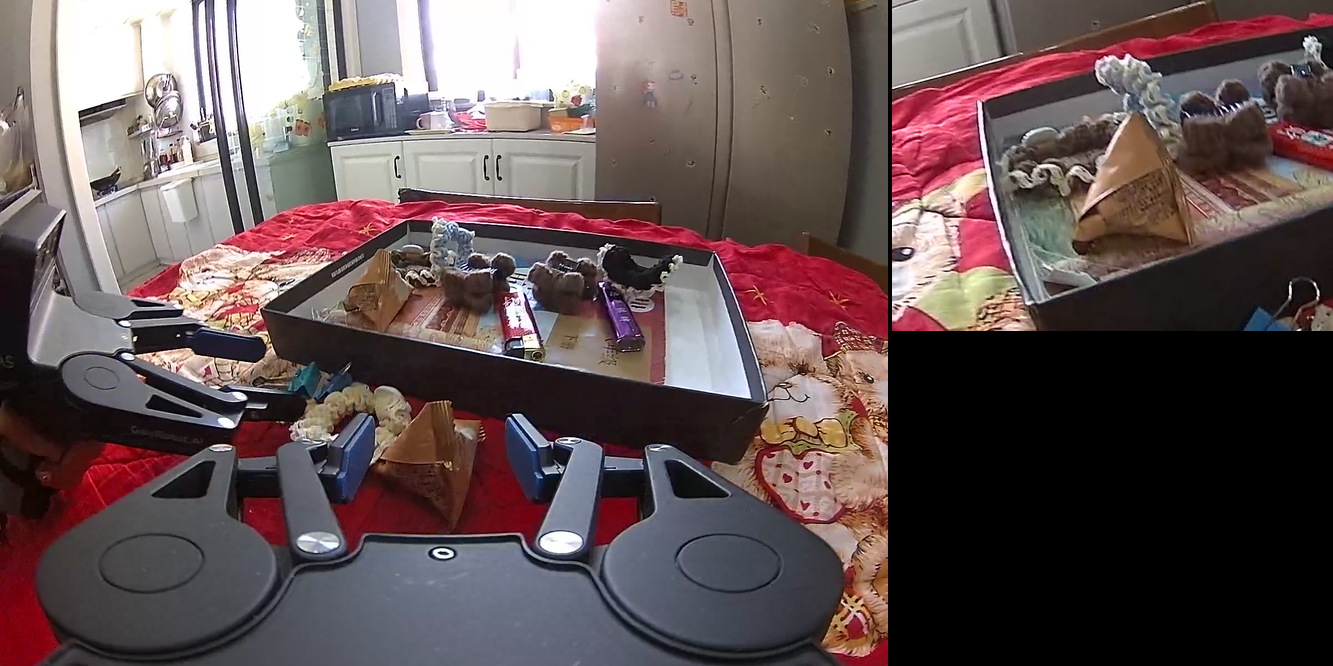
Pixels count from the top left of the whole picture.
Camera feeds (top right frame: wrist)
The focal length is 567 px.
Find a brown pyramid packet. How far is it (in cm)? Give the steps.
Location: (1138, 194)
Edges: (1122, 123), (1132, 235)
Apparent size = sqrt((1132 - 1122)^2 + (235 - 123)^2) = 112 px
Physical size ≈ 4.5 cm
Distance from the camera = focal length * physical size / apparent size = 567 * 4.5 / 112 = 22.8 cm
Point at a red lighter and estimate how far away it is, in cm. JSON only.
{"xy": [1324, 148], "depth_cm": 27.7}
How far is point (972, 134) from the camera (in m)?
0.371
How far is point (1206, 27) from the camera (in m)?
0.525
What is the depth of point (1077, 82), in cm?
34.3
